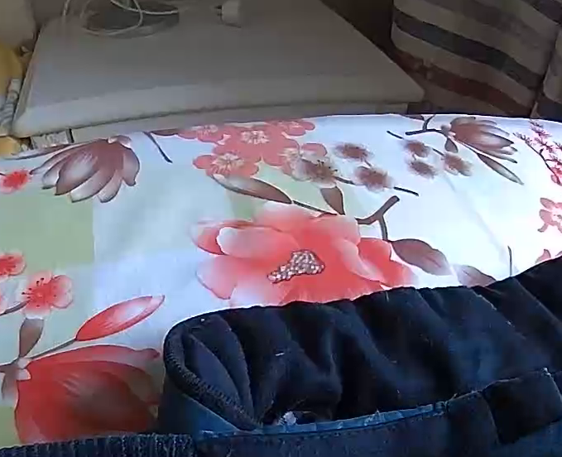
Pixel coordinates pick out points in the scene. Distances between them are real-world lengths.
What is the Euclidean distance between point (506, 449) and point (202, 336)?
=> 3.5 in
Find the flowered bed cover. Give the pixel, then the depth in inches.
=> (74, 249), 7.7 in
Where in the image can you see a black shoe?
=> no black shoe in view
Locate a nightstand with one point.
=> (225, 67)
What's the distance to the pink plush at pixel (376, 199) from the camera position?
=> pink plush not visible
